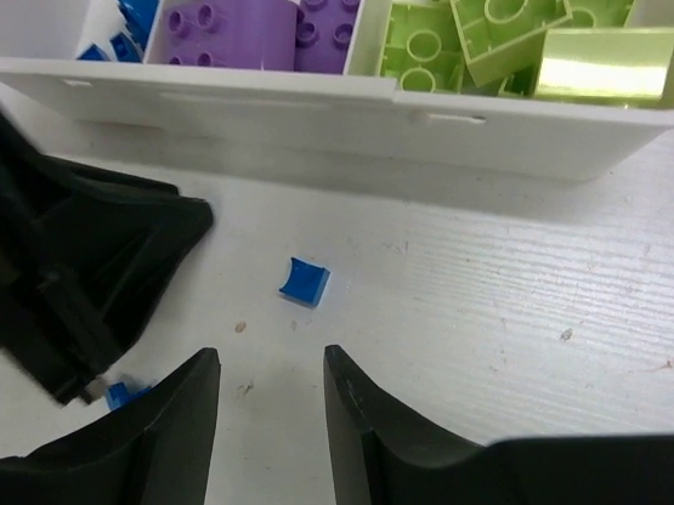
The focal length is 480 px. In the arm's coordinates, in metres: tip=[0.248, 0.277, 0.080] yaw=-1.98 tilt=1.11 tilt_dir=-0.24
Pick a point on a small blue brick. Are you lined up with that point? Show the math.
Small blue brick: at (305, 284)
Going straight down, the gripper lands at: (317, 366)
Offset right in the picture ≈ -0.002 m
Offset up in the picture ≈ 0.033 m
Picture right, in the arm's axes = (cos(yaw), sin(yaw)) = (cos(-1.98), sin(-1.98)) = (-0.398, -0.917)
Picture up, in the arm's axes = (-sin(yaw), cos(yaw)) = (0.917, -0.398)
Move = offset right · picture right + offset up · picture up = -0.002 · (-0.398, -0.917) + 0.033 · (0.917, -0.398) = (0.031, -0.011) m
Goal = tip + move = (0.248, 0.277) + (0.031, -0.011) = (0.279, 0.266) m
Length of the move = √(0.031² + (-0.011)²) = 0.033 m
Lined up (within 0.02 m)? 0.033 ≥ 0.02, so no
